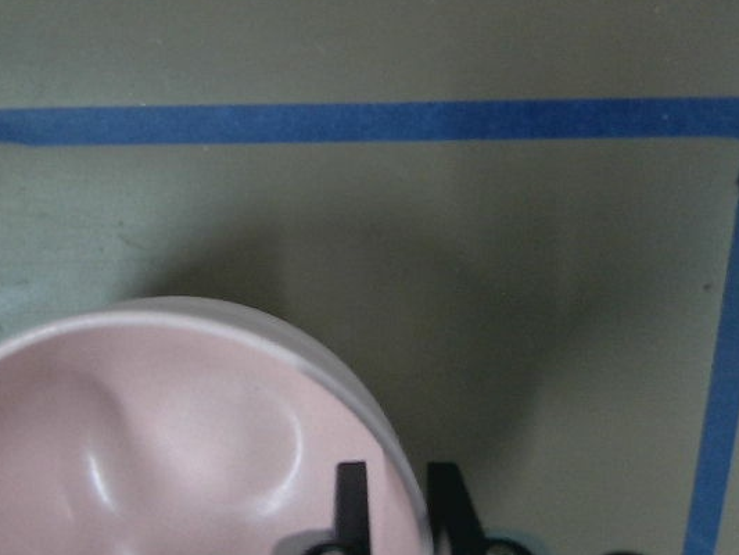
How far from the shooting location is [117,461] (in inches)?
7.16

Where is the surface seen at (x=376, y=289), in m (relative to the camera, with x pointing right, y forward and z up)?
(0.002, 0.179, -0.003)

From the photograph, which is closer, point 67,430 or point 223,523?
point 67,430

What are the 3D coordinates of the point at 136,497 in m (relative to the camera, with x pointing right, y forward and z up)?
(-0.068, 0.185, -0.064)

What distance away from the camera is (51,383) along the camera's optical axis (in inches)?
6.30

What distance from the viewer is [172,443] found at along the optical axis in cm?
18.6

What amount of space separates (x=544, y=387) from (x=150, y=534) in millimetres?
121

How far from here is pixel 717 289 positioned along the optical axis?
0.179 metres

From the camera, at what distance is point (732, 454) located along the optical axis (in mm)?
193

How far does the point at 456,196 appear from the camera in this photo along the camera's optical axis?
0.173 m

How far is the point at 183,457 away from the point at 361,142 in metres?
0.104

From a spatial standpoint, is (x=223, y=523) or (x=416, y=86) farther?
(x=223, y=523)

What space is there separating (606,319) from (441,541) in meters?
0.083

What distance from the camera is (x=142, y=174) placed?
0.172 metres

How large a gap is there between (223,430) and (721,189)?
15.1 cm

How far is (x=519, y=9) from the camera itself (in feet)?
0.526

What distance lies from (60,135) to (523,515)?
0.173 metres

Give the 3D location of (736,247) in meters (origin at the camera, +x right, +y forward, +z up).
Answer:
(0.099, 0.176, 0.008)

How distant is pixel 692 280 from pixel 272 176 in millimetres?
118

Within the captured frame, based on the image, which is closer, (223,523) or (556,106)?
(556,106)

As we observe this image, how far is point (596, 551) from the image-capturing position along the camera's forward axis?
0.202 m
